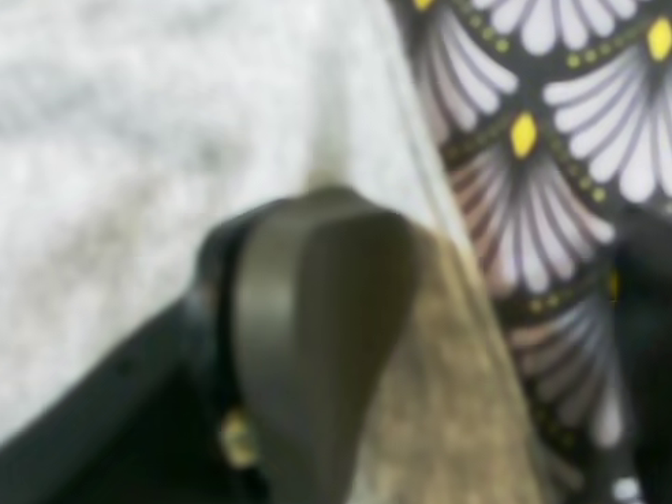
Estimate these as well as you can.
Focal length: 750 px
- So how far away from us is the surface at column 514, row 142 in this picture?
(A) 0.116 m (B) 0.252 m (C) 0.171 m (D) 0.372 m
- (A) 0.116 m
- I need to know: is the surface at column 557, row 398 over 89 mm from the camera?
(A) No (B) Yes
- (B) Yes
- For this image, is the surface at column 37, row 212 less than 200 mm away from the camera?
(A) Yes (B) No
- (A) Yes
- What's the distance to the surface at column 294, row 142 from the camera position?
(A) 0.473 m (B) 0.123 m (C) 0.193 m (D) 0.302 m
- (B) 0.123 m
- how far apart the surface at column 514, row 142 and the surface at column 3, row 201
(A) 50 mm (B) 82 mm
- (B) 82 mm
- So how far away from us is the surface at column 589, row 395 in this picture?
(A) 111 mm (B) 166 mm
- (A) 111 mm
